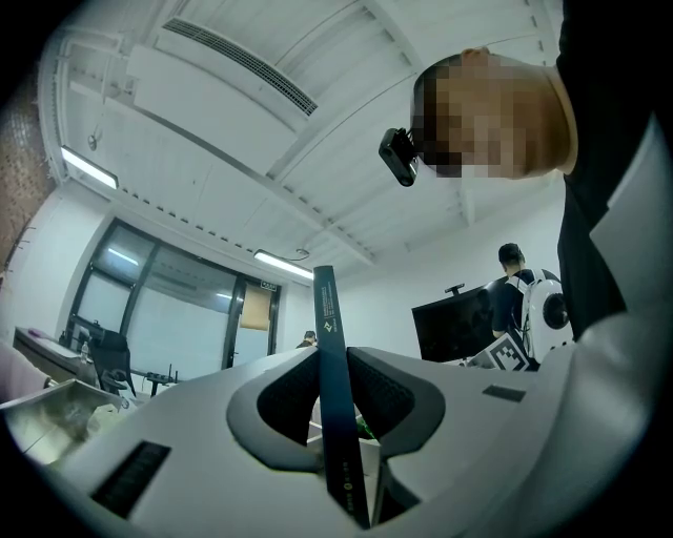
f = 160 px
Camera-to-pixel (x=307, y=296) range? Give it in centimetres.
Answer:
About 383cm.
Tell me the distance from the viewpoint to pixel (x=453, y=208). Give it in centimetres.
Answer:
About 220cm.
What distance is pixel (x=477, y=265) from the camera at? Give it in centimetres.
Answer:
About 211cm.
Quick one: depth of pixel (x=464, y=268)? Give it in centimetres.
Answer:
About 225cm.
Between pixel (x=453, y=208) and pixel (x=477, y=265), how far is it? Give it in centimetres.
Answer:
About 103cm.
Quick one: pixel (x=303, y=153) or pixel (x=230, y=220), which is farther out from the camera?
Answer:
Pixel (x=230, y=220).
the depth at pixel (x=408, y=206)? Give it in centimetres.
Answer:
About 219cm.
Give the 3D distance separating pixel (x=464, y=268) and pixel (x=307, y=296). Give it in centimetres.
Answer:
About 335cm.
